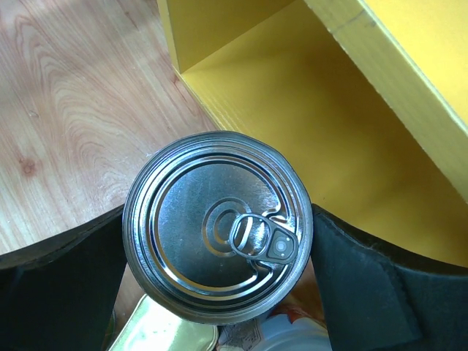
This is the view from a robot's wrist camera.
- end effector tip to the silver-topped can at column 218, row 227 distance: 0.033 m.
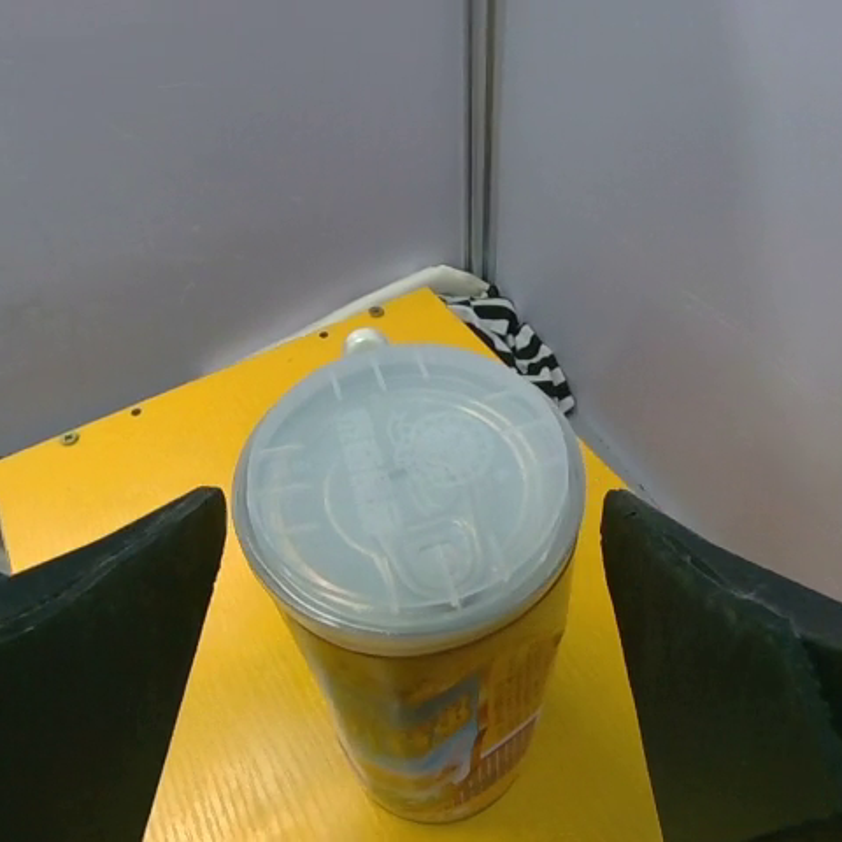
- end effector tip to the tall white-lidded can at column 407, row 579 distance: 0.037 m.
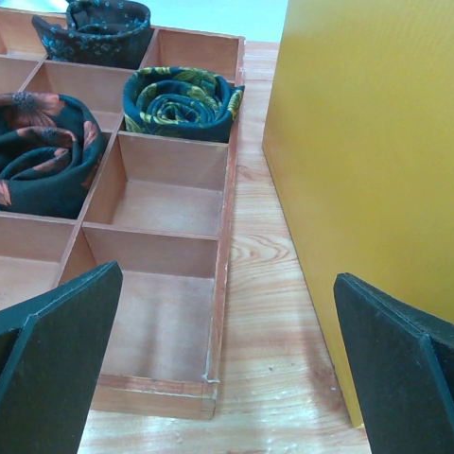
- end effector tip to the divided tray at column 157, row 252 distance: 0.093 m.
